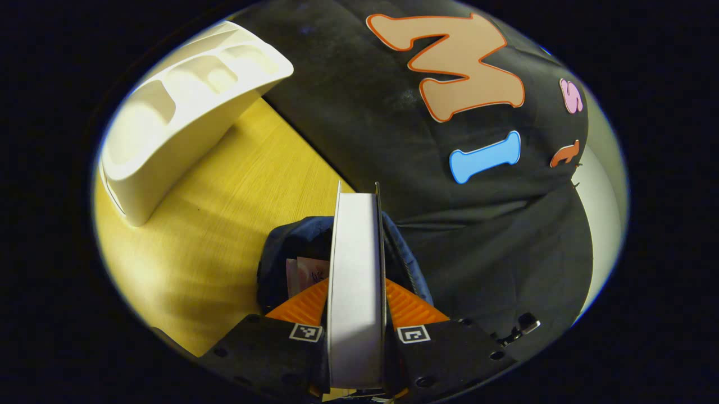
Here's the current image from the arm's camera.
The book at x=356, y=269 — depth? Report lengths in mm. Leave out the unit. 106
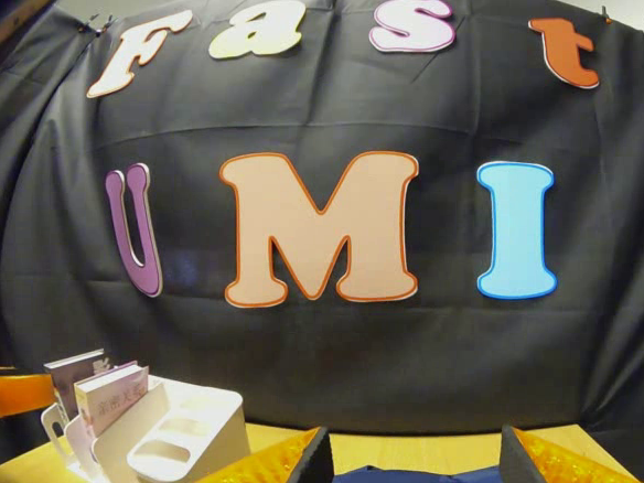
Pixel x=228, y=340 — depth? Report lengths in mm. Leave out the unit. 671
